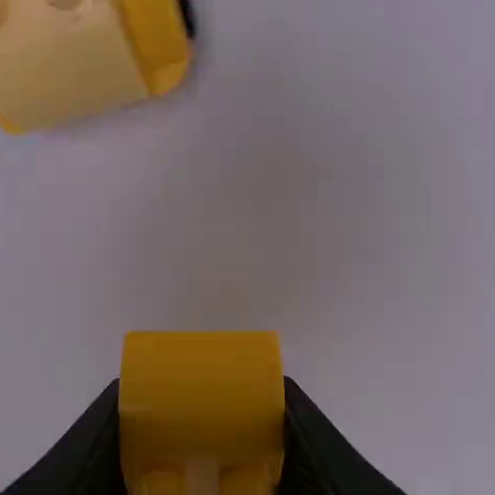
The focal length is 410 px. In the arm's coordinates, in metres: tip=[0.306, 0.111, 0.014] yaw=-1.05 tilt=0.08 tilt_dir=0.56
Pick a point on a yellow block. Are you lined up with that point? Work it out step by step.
Yellow block: at (202, 396)
Where the gripper would land: (206, 400)
Error right in the image ≈ -0.001 m
Error up in the image ≈ 0.012 m
Image right, in the arm's axes = (cos(yaw), sin(yaw)) = (cos(-1.05), sin(-1.05)) = (0.498, -0.867)
Image up, in the arm's axes = (-sin(yaw), cos(yaw)) = (0.867, 0.498)
Move = error right × image right + error up × image up = -0.001 × (0.498, -0.867) + 0.012 × (0.867, 0.498) = (0.010, 0.007) m
Target = tip + move = (0.306, 0.111) + (0.010, 0.007) = (0.316, 0.118) m
Distance to move = √(0.010² + 0.007²) = 0.012 m
Lined up (within 0.02 m)? 0.012 < 0.02, so yes
